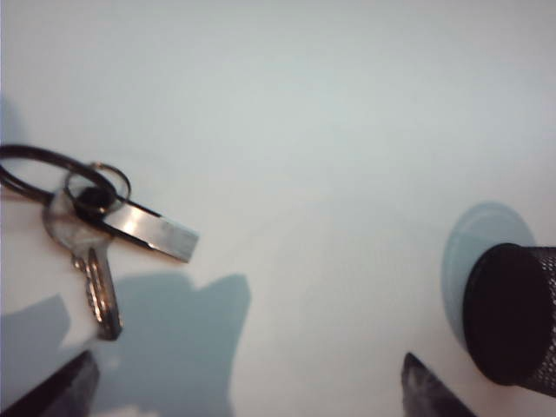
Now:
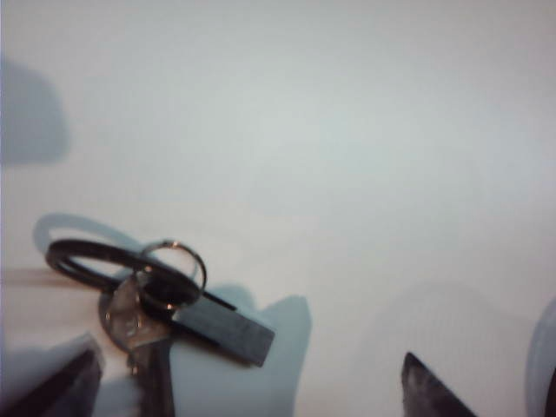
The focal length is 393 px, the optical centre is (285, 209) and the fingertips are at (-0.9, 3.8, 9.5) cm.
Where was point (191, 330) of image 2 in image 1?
[121, 232]
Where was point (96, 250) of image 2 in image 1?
[23, 151]
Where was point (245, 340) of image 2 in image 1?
[171, 240]
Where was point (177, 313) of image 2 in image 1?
[107, 217]
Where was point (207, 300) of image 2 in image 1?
[134, 208]
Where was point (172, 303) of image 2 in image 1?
[100, 208]
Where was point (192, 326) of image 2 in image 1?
[122, 228]
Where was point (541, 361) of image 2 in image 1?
[457, 265]
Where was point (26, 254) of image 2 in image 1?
out of view
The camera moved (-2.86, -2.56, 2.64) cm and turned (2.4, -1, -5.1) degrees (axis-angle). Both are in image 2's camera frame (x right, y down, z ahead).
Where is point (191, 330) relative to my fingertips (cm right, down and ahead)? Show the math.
Same point in image 1: (121, 232)
Lens distortion: small
Corrected for the turn = (121, 232) rotated by (-2.4, 1, 5.1) degrees = (126, 234)
Shift in y = 234 - 330 = -96 px
Pixels from centre = 234 - 209 = 25 px
Depth = (focal length · move down - pixels from centre · move ahead) / shift = (393 · (-2.56) - 25 · 2.64) / (-96) = (-1006.08 - 66) / (-96) = -1072.08 / (-96) = 11.2 cm
Right of the camera = (x - centre x) · depth / focal length = (191 - 285) · 11.2 / 393 = -2.7 cm
Down from the camera = (y - centre y) · depth / focal length = (330 - 209) · 11.2 / 393 = 3.4 cm
Offset = (right, down, depth) - fingertips = (-2.7, 3.4, 11.2) - (-0.9, 3.8, 9.5) = (-1.8, -0.4, 1.7) cm
Would closing now pinch that exact spot? no
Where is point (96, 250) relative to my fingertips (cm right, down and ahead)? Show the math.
Same point in image 1: (23, 151)
Lens distortion: small
Corrected for the turn = (23, 151) rotated by (-2.4, 1, 5.1) degrees = (40, 146)
Shift in y = 146 - 250 = -104 px
Pixels from centre = 146 - 209 = -63 px
Depth = (focal length · move down - pixels from centre · move ahead) / shift = (393 · (-2.56) - (-63) · 2.64) / (-104) = (-1006.08 - (-166.32)) / (-104) = -839.76 / (-104) = 8.1 cm
Right of the camera = (x - centre x) · depth / focal length = (96 - 285) · 8.1 / 393 = -3.9 cm
Down from the camera = (y - centre y) · depth / focal length = (250 - 209) · 8.1 / 393 = 0.8 cm
Offset = (right, down, depth) - fingertips = (-3.9, 0.8, 8.1) - (-0.9, 3.8, 9.5) = (-3.0, -3.0, -1.4) cm
Would closing now pinch that exact spot? no
